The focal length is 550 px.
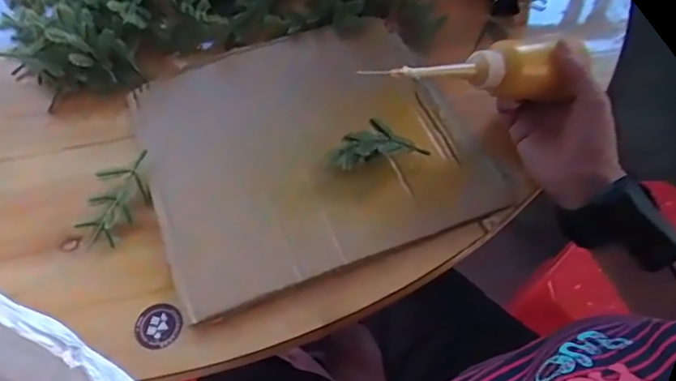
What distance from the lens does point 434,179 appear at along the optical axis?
1.556ft

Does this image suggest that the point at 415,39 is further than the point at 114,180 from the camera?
Yes

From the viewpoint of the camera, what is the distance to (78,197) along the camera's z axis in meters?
0.45

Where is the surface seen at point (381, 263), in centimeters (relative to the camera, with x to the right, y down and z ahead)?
(3.4, 5.7, 43.1)

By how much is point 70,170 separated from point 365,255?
26.9 cm

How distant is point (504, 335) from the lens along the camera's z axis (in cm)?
64.1

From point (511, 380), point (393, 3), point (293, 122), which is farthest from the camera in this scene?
point (393, 3)

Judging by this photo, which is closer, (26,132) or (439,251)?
(439,251)

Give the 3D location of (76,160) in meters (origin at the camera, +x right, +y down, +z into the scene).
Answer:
(-0.232, -0.026, 0.490)

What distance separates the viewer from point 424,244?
0.44m

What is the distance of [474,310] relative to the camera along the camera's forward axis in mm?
645

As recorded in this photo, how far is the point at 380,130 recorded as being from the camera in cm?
46.6

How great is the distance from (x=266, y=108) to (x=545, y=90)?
0.25 m

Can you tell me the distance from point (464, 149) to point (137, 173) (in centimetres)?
28.5

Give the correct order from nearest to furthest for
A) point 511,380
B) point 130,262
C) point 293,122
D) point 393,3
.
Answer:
1. point 511,380
2. point 130,262
3. point 293,122
4. point 393,3

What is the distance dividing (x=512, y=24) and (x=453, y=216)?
0.859ft

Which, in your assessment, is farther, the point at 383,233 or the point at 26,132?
the point at 26,132

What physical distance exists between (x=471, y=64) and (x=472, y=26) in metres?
0.16

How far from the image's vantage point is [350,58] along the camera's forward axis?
0.56 meters

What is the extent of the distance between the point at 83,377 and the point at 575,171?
0.39 metres

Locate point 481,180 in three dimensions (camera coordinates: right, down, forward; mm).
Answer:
(123, -9, 475)

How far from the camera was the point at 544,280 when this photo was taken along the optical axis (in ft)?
2.47

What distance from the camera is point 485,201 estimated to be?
463 mm
